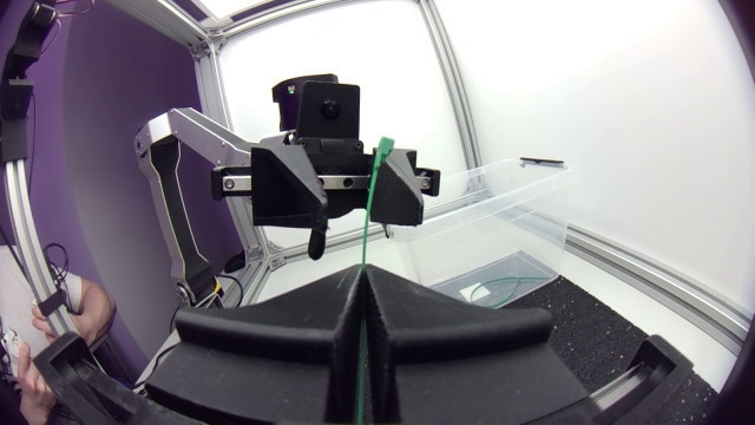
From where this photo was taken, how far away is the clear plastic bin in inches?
11.5 inches.
